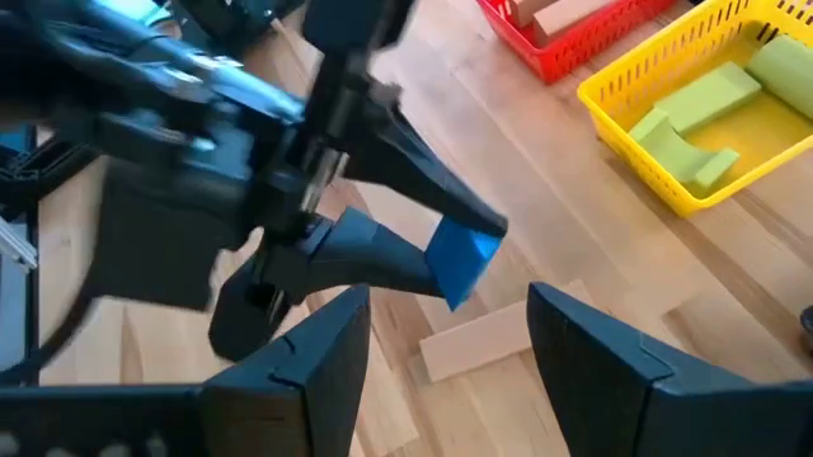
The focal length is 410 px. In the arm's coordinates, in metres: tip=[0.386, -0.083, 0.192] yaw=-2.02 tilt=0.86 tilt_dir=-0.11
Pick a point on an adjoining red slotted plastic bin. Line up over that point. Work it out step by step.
Adjoining red slotted plastic bin: pixel (586, 39)
Where the gripper would land: (535, 375)
Gap right in the picture: about 0.073 m
Gap up in the picture: about 0.251 m
Picture right, in the arm's axes = (cos(yaw), sin(yaw)) = (cos(-2.02), sin(-2.02)) = (-0.434, -0.901)
Picture up, in the arm's axes = (-sin(yaw), cos(yaw)) = (0.901, -0.434)
Move = gap right * picture right + gap up * picture up = 0.073 * (-0.434, -0.901) + 0.251 * (0.901, -0.434) = (0.194, -0.175) m
Goal = tip + move = (0.386, -0.083) + (0.194, -0.175) = (0.580, -0.258) m
Length of the move = sqrt(0.194^2 + (-0.175)^2) = 0.261 m
Lined up to begin with (within 0.02 m)? 0.261 >= 0.02, so no
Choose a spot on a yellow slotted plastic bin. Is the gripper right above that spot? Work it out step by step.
Yellow slotted plastic bin: pixel (724, 31)
Where the gripper would land: (535, 375)
Gap right in the picture: about 0.163 m
Gap up in the picture: about 0.226 m
Picture right, in the arm's axes = (cos(yaw), sin(yaw)) = (cos(-2.02), sin(-2.02)) = (-0.434, -0.901)
Picture up, in the arm's axes = (-sin(yaw), cos(yaw)) = (0.901, -0.434)
Move = gap right * picture right + gap up * picture up = 0.163 * (-0.434, -0.901) + 0.226 * (0.901, -0.434) = (0.133, -0.245) m
Goal = tip + move = (0.386, -0.083) + (0.133, -0.245) = (0.519, -0.328) m
Length of the move = sqrt(0.133^2 + (-0.245)^2) = 0.279 m
Lined up (within 0.02 m)? 0.279 >= 0.02, so no
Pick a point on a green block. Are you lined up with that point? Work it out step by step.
Green block: pixel (718, 93)
Where the gripper would land: (535, 375)
Gap right in the picture: about 0.148 m
Gap up in the picture: about 0.179 m
Picture right, in the arm's axes = (cos(yaw), sin(yaw)) = (cos(-2.02), sin(-2.02)) = (-0.434, -0.901)
Picture up, in the arm's axes = (-sin(yaw), cos(yaw)) = (0.901, -0.434)
Move = gap right * picture right + gap up * picture up = 0.148 * (-0.434, -0.901) + 0.179 * (0.901, -0.434) = (0.097, -0.211) m
Goal = tip + move = (0.386, -0.083) + (0.097, -0.211) = (0.483, -0.294) m
Length of the move = sqrt(0.097^2 + (-0.211)^2) = 0.232 m
Lined up (within 0.02 m)? 0.232 >= 0.02, so no
